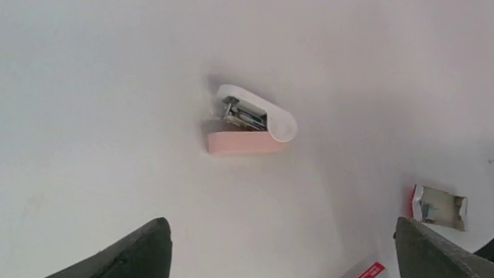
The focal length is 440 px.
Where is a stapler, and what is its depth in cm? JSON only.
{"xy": [263, 124], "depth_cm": 33.5}
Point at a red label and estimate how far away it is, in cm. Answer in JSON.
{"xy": [376, 268], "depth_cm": 38.2}
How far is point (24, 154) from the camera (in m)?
0.269
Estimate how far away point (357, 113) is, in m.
0.417
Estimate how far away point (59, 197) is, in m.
0.275
